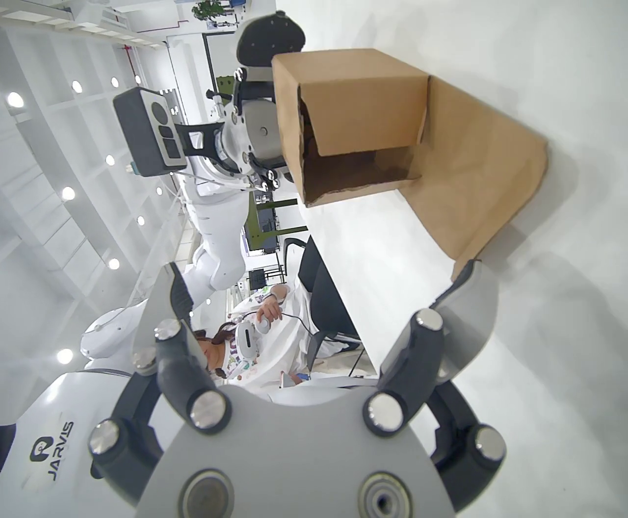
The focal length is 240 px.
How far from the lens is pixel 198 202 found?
1.175 feet

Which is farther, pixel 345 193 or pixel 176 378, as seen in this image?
pixel 345 193

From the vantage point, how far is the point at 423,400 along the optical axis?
0.061 metres

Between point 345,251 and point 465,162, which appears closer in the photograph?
point 465,162

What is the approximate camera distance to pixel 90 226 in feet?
14.438

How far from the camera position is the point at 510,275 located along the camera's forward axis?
0.110m

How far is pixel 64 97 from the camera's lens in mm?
3960

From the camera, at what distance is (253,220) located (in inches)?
40.90

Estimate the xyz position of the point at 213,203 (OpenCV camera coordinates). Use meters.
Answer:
(-0.153, -0.066, 0.372)

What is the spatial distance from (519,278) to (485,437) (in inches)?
3.05

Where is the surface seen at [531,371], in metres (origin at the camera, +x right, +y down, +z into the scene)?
(0.110, 0.063, 0.105)

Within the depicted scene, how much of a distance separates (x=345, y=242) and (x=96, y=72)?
7422 millimetres

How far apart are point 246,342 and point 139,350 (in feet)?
3.099

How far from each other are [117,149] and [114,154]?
0.206m

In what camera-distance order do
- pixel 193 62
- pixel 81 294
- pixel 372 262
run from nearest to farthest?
1. pixel 372 262
2. pixel 81 294
3. pixel 193 62

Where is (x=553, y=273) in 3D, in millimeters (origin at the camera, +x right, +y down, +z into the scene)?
(102, 12, 90)

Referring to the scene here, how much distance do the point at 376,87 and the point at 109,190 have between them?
644.0cm

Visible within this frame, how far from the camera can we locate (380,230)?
0.789 ft

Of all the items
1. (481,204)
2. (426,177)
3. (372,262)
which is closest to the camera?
(481,204)

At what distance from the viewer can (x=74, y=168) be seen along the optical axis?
4.075 m

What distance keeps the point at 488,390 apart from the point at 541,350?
0.054 meters

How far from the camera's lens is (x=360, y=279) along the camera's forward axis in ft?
1.078

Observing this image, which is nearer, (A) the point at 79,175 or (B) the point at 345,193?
(B) the point at 345,193
